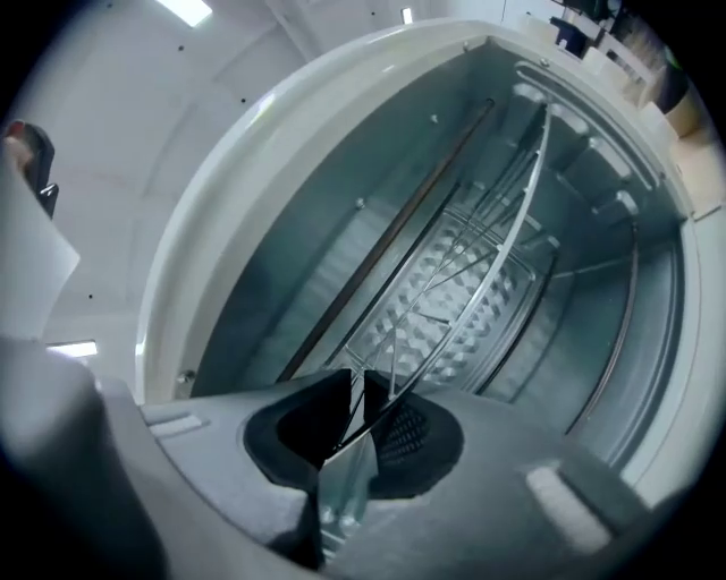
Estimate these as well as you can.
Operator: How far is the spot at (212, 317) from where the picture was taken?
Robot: 1.7 inches
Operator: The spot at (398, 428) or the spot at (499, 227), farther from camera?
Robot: The spot at (499, 227)
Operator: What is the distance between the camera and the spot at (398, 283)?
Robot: 10.8 inches
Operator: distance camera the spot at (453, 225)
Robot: 10.0 inches
